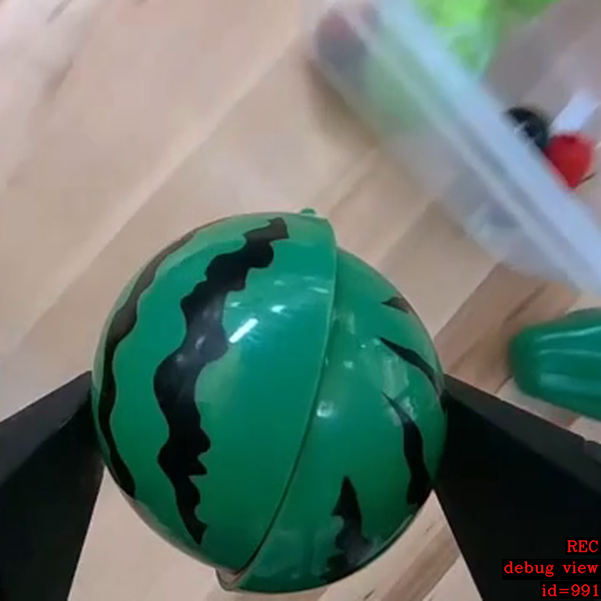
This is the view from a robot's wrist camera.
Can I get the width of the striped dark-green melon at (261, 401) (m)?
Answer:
0.058
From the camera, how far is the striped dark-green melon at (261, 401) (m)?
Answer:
0.074
